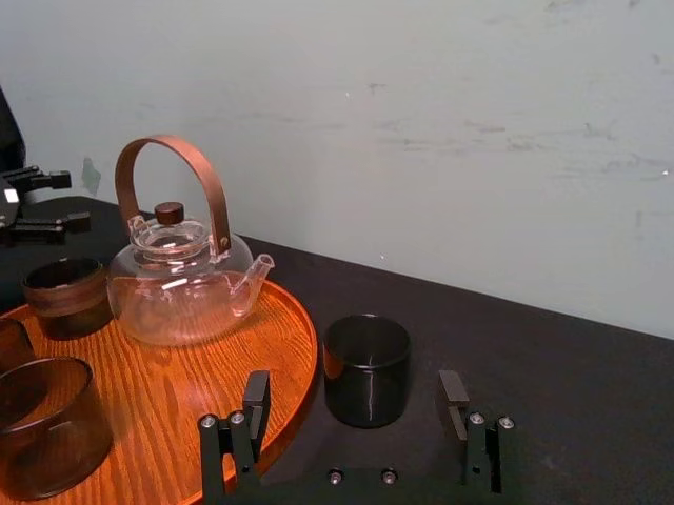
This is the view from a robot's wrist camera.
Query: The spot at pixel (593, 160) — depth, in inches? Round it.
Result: The spot at pixel (593, 160) sits 15in from the camera.
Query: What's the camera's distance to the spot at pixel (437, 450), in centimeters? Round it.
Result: The distance from the camera to the spot at pixel (437, 450) is 29cm.
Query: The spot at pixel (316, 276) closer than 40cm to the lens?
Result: nope
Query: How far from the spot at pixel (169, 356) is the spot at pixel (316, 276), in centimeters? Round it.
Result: The actual distance between the spot at pixel (316, 276) and the spot at pixel (169, 356) is close to 21cm.
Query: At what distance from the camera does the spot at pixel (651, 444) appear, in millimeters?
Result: From the lens, the spot at pixel (651, 444) is about 289mm away.
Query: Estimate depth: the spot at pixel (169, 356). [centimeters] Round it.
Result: The camera sees the spot at pixel (169, 356) at a depth of 38cm.
